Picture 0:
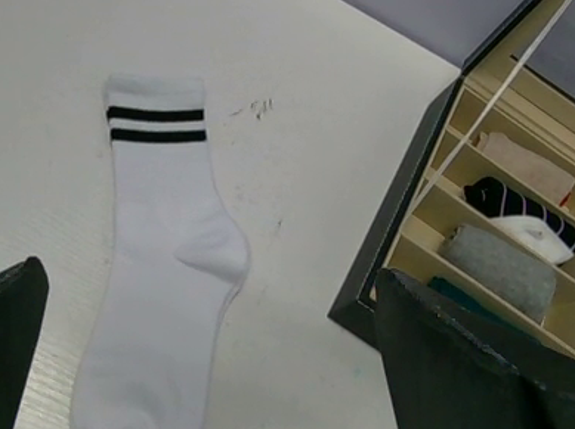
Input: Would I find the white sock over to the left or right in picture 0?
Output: Left
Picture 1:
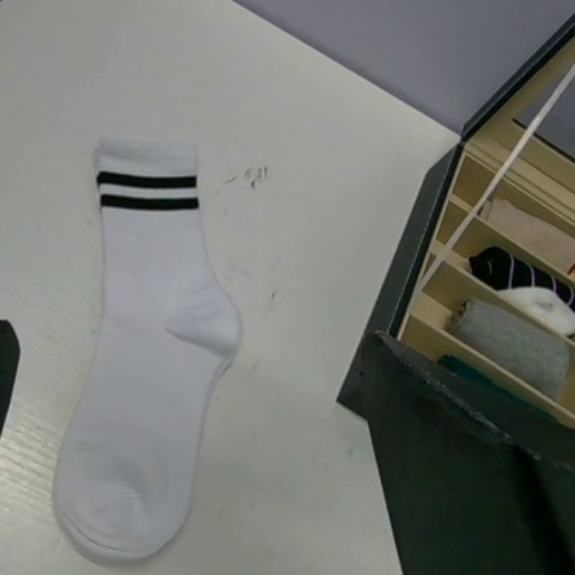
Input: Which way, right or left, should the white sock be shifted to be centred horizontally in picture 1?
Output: Right
